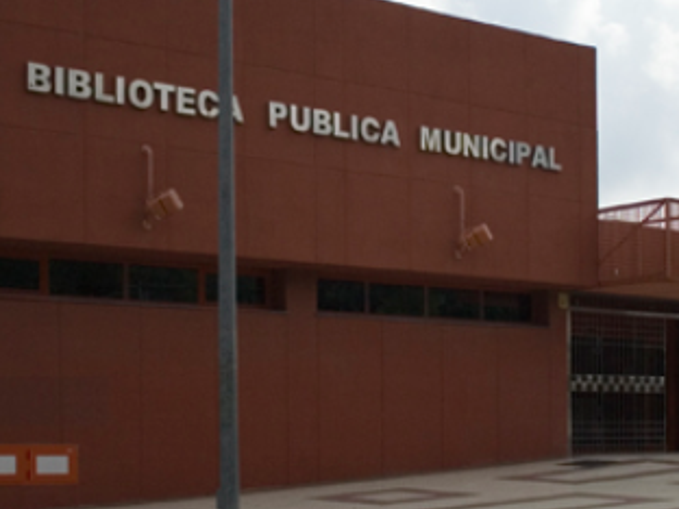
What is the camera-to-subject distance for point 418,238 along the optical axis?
2295 cm

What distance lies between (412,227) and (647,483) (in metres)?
4.88

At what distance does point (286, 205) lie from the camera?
21.3 metres

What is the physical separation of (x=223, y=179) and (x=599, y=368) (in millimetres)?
12567

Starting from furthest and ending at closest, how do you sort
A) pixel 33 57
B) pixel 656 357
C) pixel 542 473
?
pixel 656 357 > pixel 542 473 > pixel 33 57

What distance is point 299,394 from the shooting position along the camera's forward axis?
2204cm

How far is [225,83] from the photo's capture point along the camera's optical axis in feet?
51.0

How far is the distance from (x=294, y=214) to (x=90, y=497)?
4516 millimetres

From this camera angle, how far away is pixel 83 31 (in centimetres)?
1968

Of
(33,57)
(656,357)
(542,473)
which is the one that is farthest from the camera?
(656,357)

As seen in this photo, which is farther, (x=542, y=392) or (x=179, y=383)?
(x=542, y=392)

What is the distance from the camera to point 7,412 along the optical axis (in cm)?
1930

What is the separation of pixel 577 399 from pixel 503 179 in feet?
13.9

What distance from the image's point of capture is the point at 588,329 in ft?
86.3

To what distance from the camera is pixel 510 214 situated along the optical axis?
24104mm

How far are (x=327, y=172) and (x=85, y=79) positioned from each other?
3.84m

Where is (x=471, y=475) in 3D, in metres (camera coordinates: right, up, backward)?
(1.91, -3.18, -23.25)

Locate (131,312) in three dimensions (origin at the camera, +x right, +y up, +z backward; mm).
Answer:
(-2631, -723, -20455)

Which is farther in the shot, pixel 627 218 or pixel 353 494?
pixel 627 218

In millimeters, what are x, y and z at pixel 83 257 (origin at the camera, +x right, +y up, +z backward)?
(-3202, -33, -20194)

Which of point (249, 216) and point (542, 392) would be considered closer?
point (249, 216)

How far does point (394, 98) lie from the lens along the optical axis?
22808 millimetres

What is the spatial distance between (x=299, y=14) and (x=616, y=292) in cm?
773
